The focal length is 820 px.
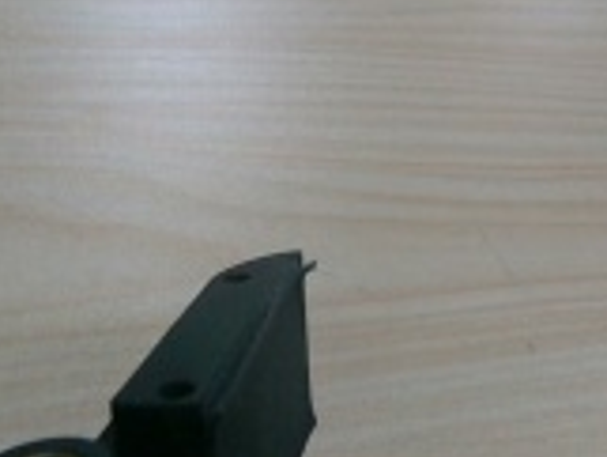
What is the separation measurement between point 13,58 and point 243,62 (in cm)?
5.8

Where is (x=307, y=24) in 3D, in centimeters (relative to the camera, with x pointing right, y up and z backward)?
(0.2, 6.3, -26.2)

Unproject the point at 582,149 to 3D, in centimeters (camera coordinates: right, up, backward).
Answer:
(8.5, 2.4, -24.0)

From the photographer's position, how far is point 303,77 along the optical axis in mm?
241

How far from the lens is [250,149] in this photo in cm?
21.6

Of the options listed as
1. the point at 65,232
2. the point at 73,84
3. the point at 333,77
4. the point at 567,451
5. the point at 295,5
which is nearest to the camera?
the point at 567,451

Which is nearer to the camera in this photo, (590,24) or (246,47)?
(246,47)

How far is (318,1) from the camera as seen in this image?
0.896ft

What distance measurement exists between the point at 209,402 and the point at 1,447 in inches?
3.69

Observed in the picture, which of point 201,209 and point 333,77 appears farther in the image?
point 333,77

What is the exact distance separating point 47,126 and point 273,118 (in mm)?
55

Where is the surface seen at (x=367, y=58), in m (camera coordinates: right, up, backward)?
(0.021, 0.052, -0.255)

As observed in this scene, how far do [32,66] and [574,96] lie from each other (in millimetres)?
160

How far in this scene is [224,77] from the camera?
23.5 cm

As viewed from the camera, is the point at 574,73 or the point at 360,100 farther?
the point at 574,73

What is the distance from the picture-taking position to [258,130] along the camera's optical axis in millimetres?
222

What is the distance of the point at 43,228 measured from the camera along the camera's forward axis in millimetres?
187

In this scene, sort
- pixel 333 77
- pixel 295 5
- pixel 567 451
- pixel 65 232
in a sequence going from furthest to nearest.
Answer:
pixel 295 5
pixel 333 77
pixel 65 232
pixel 567 451

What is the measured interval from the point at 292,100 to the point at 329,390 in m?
0.095

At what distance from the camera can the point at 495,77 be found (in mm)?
260

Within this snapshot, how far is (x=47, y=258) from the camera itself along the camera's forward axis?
0.595 ft

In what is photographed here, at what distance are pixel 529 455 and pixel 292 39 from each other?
146 mm

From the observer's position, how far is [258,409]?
0.082 metres
